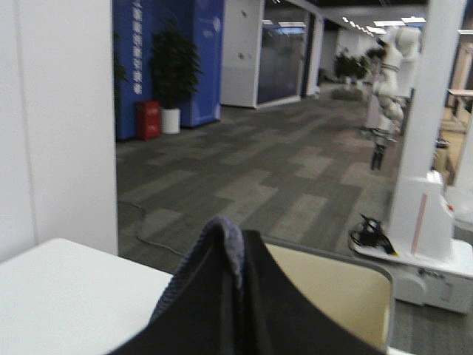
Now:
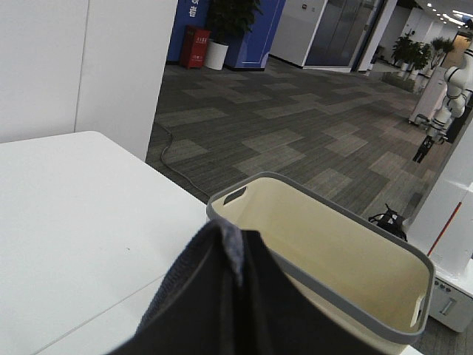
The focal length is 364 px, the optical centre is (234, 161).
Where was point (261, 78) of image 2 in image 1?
[219, 128]
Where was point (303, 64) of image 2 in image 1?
[255, 105]
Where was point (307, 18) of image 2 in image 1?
[247, 65]
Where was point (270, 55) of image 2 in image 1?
[222, 106]
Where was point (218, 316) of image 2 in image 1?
on the gripper
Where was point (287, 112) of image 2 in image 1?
[251, 152]
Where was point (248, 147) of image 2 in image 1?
[221, 197]
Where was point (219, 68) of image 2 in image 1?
[177, 131]
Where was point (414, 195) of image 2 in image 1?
[389, 195]
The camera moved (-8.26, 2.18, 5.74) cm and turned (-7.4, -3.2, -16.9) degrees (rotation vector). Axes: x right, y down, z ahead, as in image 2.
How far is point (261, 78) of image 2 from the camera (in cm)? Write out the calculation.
Same point in image 1: (219, 128)
Lens distortion: small
With the camera's turn undone = (219, 128) rotated by (7.4, 3.2, 16.9) degrees = (256, 80)
Shift in x = 256 − 261 = -5 px, too small to triangulate
Estimated depth ≈ 608.4 cm
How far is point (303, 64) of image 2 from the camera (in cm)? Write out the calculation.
Same point in image 1: (255, 105)
Lens distortion: small
With the camera's turn undone = (255, 105) rotated by (7.4, 3.2, 16.9) degrees = (299, 68)
Shift in x = 299 − 303 = -4 px, too small to triangulate
Estimated depth ≈ 739.9 cm
